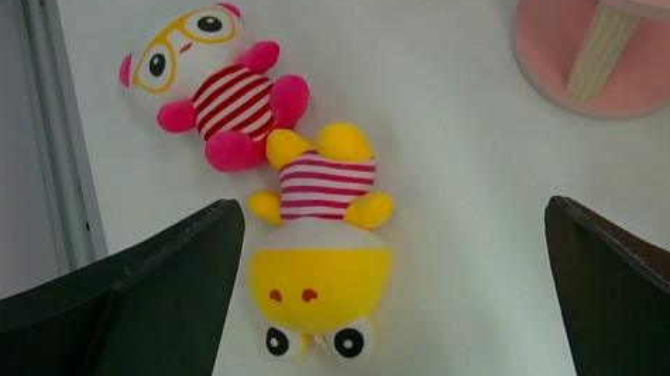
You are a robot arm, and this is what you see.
Prompt: Is it a move to the right to line the TCP up with the striped shirt at (319, 186)? Reply YES or NO.
Response: NO.

Prompt: What lateral offset separates the yellow stuffed toy at (319, 273) from the gripper's fingertips?
Response: Left: 5.4 centimetres.

Prompt: Report the distance the striped shirt at (319, 186) lies ahead of the fingertips along the gripper's heading.
Response: 18.5 centimetres.

